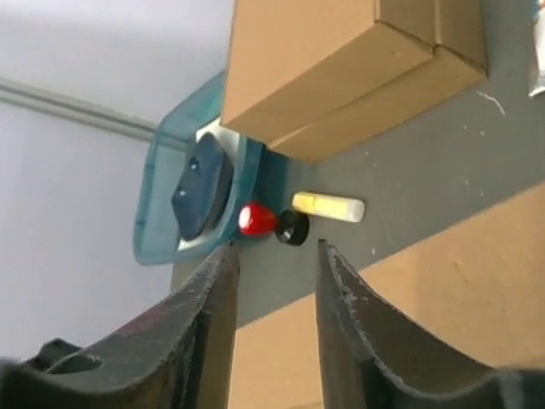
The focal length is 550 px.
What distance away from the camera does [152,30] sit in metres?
0.777

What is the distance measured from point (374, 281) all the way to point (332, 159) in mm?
391

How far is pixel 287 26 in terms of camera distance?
0.530 metres

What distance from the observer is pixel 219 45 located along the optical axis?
0.796 metres

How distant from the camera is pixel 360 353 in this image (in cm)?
7.9

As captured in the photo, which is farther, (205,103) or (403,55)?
(205,103)

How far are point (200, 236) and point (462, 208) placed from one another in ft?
1.268

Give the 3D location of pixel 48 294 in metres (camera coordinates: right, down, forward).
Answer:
(-0.360, 0.144, 0.902)

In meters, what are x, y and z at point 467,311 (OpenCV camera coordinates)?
(0.070, 0.038, 0.197)

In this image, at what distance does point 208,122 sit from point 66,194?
287 mm

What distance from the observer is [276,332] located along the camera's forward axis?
1.027 feet

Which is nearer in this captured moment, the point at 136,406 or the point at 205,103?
the point at 136,406

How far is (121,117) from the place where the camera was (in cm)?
102.1

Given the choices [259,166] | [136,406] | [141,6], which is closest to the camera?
[136,406]

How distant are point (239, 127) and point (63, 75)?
0.448 meters

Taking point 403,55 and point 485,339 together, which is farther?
point 403,55

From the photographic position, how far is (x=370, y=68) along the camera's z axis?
0.459 m

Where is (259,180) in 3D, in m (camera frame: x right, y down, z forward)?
(-0.016, -0.030, 0.675)

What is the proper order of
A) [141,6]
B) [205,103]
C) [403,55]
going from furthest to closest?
[205,103]
[141,6]
[403,55]

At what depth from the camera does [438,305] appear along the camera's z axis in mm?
211

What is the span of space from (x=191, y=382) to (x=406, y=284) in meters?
0.171

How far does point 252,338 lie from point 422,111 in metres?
0.294

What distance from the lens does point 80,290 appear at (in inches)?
36.64
